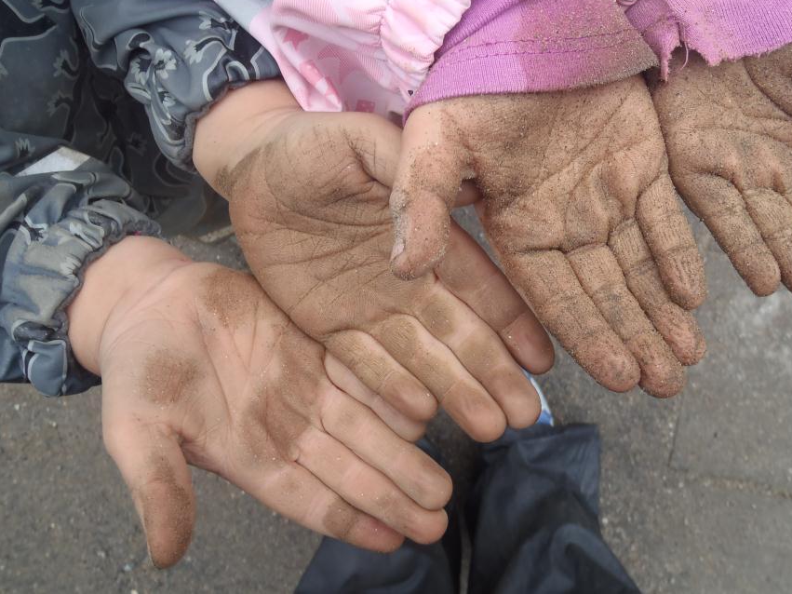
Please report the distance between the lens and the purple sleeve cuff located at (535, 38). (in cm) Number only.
30.7
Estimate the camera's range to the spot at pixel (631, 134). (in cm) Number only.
33.2
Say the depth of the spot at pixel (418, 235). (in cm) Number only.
28.7
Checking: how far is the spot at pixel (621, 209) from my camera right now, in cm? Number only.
33.5
